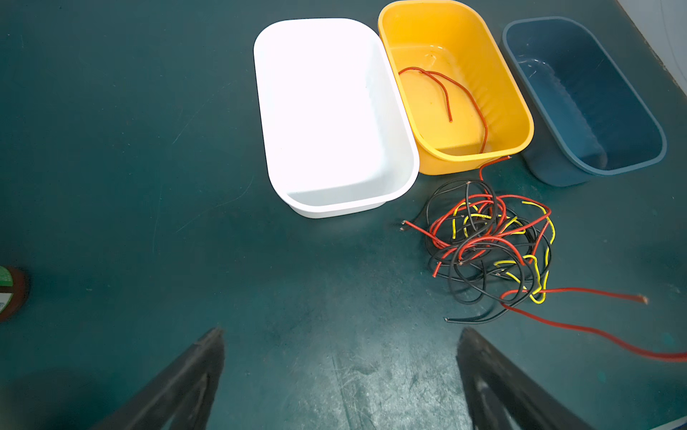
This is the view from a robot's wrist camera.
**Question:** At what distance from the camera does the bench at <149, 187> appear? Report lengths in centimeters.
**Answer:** 29.1 centimeters.

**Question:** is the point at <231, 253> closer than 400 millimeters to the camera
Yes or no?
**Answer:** Yes

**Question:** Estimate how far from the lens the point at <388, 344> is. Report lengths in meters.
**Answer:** Estimated at 0.265 meters.

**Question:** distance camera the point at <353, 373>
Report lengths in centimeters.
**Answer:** Roughly 25.3 centimeters.

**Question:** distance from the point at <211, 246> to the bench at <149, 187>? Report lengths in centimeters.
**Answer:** Straight line: 10.6 centimeters.

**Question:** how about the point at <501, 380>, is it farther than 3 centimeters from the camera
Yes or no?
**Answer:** Yes

